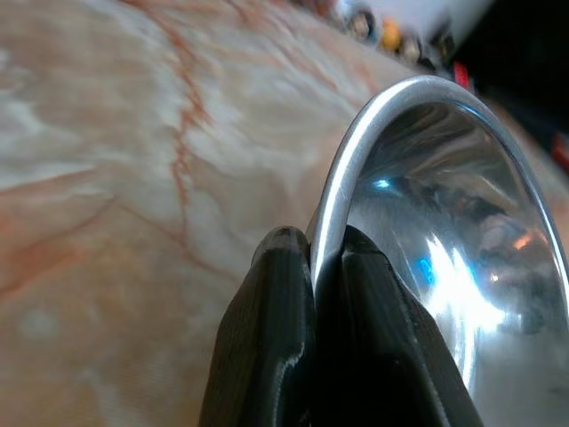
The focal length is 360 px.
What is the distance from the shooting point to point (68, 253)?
6.35 inches

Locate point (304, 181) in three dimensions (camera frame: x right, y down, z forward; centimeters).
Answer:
(1.2, -2.5, 27.7)

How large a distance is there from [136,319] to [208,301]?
3.3 cm

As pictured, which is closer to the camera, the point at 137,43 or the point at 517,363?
the point at 517,363

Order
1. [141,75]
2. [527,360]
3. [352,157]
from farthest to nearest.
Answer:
1. [141,75]
2. [527,360]
3. [352,157]

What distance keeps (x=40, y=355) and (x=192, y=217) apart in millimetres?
97

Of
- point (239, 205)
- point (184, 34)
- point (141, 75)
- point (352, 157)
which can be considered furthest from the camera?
point (184, 34)

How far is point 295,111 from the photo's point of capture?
0.358 meters

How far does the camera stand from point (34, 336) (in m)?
0.133

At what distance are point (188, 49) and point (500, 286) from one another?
1.121 ft

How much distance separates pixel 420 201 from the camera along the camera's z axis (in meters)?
0.166

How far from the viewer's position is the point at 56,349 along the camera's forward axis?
13.3cm

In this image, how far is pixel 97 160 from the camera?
20.8 cm

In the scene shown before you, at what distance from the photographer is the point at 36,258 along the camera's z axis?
0.154 meters

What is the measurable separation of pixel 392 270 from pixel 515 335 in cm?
14.4

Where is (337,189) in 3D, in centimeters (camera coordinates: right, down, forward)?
(1.1, -0.6, 8.3)

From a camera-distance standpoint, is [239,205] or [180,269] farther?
[239,205]

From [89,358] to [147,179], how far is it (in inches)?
4.26

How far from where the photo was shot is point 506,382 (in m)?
0.167

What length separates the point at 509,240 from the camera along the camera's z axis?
17.8cm

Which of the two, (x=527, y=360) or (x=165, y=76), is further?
(x=165, y=76)

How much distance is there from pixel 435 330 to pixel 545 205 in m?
0.142

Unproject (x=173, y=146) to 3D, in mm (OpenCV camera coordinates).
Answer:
(-78, -46, 244)
